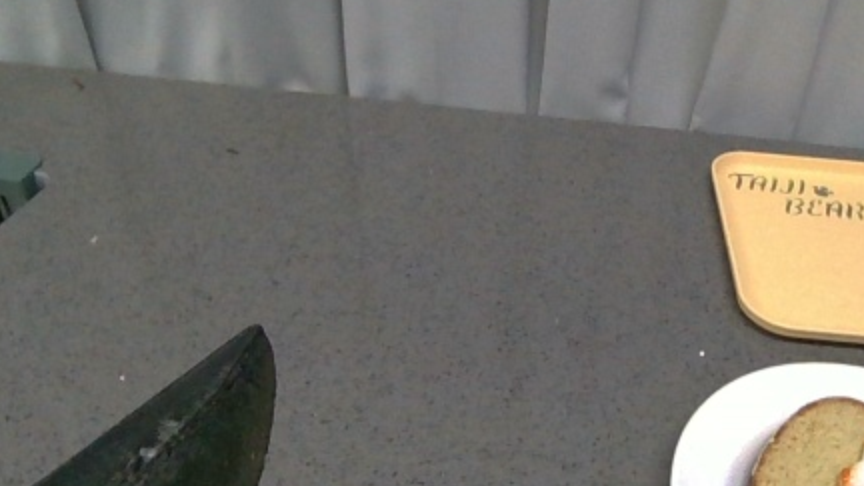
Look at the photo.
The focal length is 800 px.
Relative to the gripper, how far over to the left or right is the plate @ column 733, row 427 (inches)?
right 3.9 inches
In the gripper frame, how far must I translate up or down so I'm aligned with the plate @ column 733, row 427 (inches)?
down 9.5 inches
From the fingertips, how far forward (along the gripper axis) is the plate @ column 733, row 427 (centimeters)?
23.1 centimeters
